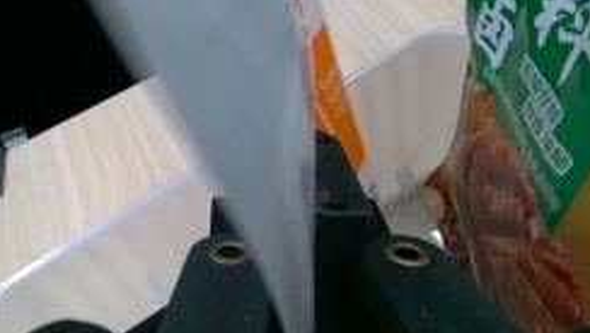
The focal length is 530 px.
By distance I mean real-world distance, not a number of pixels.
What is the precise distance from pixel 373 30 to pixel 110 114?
0.194m

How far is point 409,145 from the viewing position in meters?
0.268

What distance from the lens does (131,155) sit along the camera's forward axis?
33.7 centimetres

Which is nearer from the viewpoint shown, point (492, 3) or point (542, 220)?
point (542, 220)

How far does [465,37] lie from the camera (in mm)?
226

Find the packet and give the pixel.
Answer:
[206,20]

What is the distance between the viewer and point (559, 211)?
0.146m

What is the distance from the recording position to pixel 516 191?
0.168 m

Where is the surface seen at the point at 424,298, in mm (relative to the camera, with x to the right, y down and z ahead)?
(15, 15, 65)

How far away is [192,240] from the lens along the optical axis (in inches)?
8.80

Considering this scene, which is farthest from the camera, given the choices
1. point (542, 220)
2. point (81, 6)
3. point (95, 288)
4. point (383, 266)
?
point (81, 6)

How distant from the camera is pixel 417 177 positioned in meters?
0.285

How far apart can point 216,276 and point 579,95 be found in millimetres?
107

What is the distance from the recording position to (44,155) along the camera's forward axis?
0.351 m

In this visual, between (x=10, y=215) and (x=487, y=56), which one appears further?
(x=10, y=215)

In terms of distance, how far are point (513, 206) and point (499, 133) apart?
0.079 ft

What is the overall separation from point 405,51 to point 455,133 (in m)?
0.040

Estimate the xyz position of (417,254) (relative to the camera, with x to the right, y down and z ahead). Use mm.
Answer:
(16, 12, 75)
